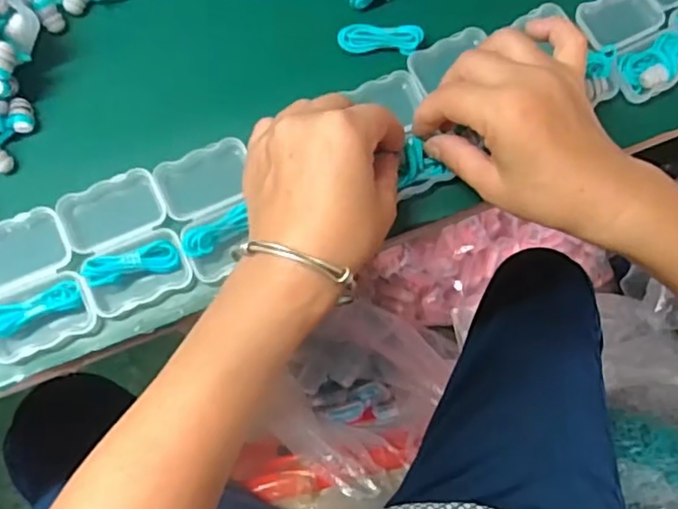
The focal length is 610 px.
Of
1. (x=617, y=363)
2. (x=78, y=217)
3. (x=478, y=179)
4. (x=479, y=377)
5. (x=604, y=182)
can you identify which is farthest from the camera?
(x=617, y=363)

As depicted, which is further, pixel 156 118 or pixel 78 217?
pixel 156 118

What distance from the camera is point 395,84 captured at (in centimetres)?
38.8

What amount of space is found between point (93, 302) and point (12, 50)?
148 mm

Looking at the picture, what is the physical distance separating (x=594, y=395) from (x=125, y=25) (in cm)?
47.3

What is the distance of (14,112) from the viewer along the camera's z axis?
1.234ft

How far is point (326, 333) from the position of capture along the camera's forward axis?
0.834 meters

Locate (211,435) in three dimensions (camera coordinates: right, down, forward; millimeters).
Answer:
(-53, 76, 258)

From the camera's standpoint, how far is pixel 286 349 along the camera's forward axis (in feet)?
0.897

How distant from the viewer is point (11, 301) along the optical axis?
0.347 meters

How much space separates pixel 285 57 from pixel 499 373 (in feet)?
1.046

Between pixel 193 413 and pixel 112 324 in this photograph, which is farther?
pixel 112 324

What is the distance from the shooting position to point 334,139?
0.932ft

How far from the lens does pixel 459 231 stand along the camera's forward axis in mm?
977

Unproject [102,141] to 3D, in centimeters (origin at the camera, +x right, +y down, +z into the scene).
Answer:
(-14.5, -6.9, 40.1)

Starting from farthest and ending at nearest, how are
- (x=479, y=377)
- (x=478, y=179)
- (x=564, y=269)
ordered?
(x=564, y=269)
(x=479, y=377)
(x=478, y=179)

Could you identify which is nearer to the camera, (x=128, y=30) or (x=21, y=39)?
(x=21, y=39)

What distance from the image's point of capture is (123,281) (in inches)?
14.07

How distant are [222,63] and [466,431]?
0.348 metres

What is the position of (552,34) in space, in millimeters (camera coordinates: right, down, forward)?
(120, -123, 343)

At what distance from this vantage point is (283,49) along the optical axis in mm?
411

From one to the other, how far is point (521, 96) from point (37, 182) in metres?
0.285

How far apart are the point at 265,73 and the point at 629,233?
24.7cm
